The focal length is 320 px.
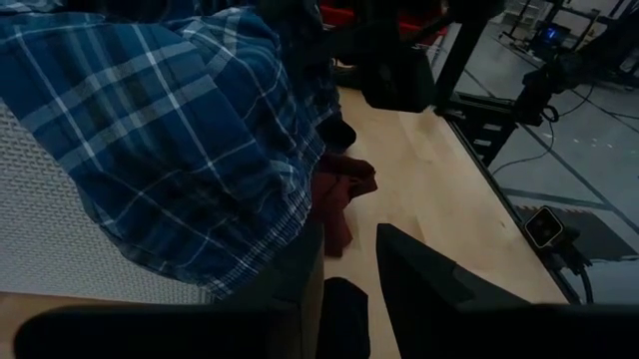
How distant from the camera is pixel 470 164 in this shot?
1.946 ft

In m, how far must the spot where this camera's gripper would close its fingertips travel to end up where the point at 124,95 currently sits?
0.10

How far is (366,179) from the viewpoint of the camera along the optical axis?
0.39 meters

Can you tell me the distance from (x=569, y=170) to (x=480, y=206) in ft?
9.54

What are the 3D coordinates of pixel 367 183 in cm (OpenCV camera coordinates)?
(5.5, 0.1, 38.9)

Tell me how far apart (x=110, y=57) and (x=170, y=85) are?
23mm

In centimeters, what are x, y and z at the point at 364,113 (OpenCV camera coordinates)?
(8.8, -14.3, 66.2)

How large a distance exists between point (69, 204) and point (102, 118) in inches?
4.43

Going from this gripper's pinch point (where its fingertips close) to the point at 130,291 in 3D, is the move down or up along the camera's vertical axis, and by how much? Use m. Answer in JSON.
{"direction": "down", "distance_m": 0.068}

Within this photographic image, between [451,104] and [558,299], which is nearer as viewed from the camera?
[558,299]

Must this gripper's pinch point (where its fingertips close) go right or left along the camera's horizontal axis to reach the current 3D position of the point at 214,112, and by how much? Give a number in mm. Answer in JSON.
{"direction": "left", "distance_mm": 54}

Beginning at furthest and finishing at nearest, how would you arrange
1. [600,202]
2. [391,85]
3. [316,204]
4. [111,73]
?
[600,202] > [316,204] > [391,85] > [111,73]

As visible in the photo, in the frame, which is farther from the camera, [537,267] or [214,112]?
[537,267]

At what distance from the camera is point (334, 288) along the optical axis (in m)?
0.31

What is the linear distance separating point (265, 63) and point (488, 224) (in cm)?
42.7

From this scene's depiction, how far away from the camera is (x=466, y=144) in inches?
25.79

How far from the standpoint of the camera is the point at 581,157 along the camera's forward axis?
9.749 ft

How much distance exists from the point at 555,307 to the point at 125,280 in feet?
0.93

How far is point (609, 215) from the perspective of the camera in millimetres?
2264

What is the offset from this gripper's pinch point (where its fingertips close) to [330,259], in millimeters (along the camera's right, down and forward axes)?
(-1, 64, 238)

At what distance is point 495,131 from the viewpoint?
840 mm

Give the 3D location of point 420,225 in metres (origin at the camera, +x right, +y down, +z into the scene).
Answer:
(0.130, 0.057, 0.424)

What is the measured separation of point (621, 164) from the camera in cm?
303.5

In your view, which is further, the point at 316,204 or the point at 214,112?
the point at 316,204

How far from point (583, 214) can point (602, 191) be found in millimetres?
589

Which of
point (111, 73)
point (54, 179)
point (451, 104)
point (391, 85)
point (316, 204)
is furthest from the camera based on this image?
point (451, 104)

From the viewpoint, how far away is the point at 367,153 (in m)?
0.54
